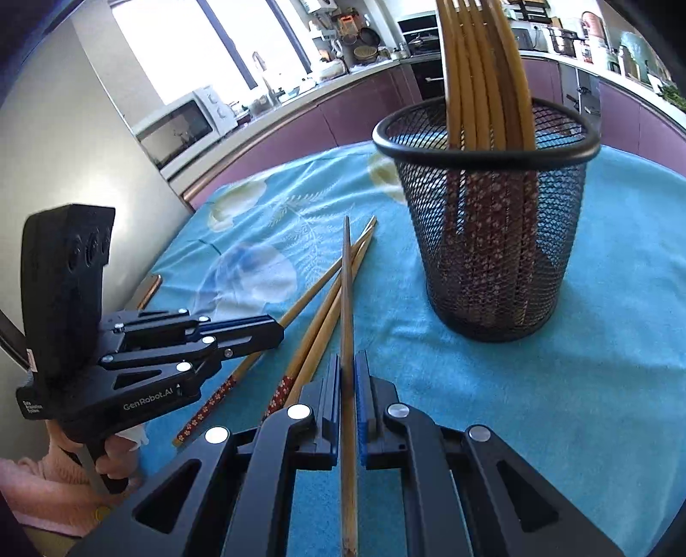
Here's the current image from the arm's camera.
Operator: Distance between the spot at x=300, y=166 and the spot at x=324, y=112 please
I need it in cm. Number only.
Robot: 86
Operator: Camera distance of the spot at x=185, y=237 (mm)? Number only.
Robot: 392
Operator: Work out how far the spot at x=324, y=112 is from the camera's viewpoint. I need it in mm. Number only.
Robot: 935
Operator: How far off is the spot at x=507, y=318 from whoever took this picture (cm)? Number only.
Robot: 10
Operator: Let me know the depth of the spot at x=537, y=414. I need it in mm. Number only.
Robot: 83
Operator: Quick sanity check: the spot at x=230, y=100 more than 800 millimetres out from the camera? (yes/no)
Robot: yes
